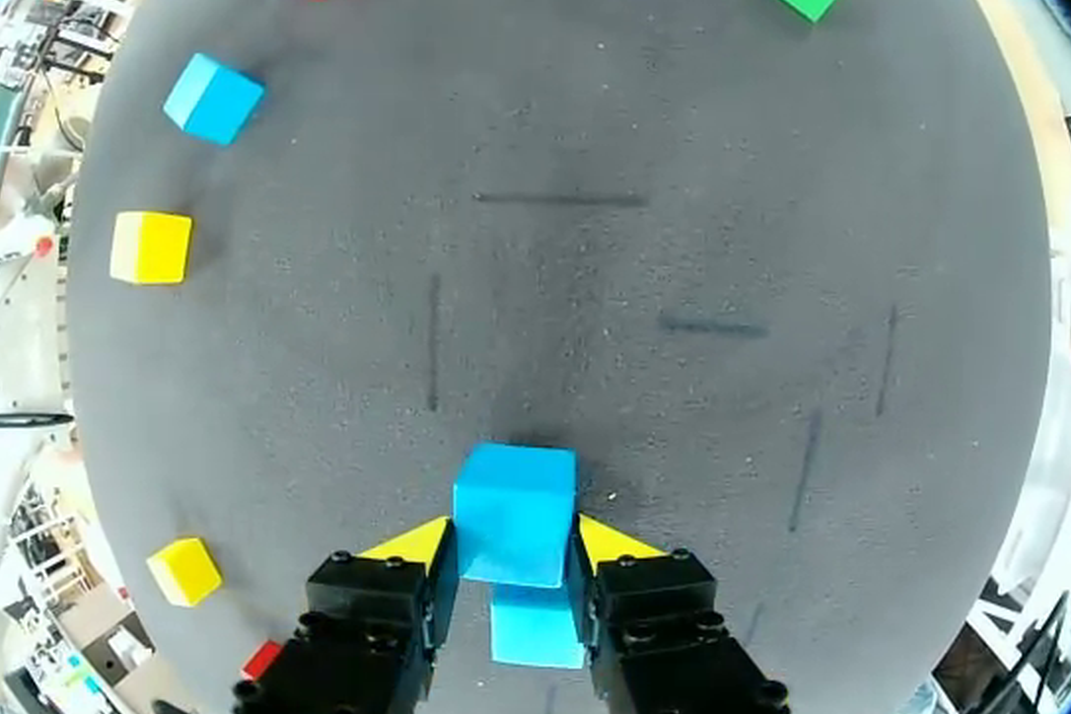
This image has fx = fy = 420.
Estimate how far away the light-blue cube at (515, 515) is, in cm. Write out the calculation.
Physical size ≈ 2.8 cm
Opposite edges: (454, 510), (570, 520)
Size in pixels = √((570 − 454)² + (520 − 510)²) = 116 px
Distance from the camera = focal length × physical size / size in pixels = 420 × 2.8 / 116 = 10.1 cm
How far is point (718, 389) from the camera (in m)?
0.12
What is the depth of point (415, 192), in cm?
12.3
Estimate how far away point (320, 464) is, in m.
0.14
